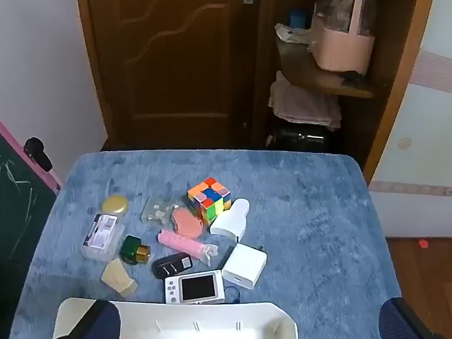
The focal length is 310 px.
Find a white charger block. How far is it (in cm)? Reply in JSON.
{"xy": [244, 265], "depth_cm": 47.0}
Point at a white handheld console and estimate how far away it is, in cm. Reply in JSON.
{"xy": [195, 287], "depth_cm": 44.8}
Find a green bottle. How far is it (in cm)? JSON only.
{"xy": [135, 249], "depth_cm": 47.3}
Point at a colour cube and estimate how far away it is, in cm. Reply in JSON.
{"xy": [208, 200], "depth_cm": 52.0}
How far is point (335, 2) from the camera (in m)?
0.765
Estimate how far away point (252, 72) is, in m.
1.384
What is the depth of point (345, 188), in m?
0.622
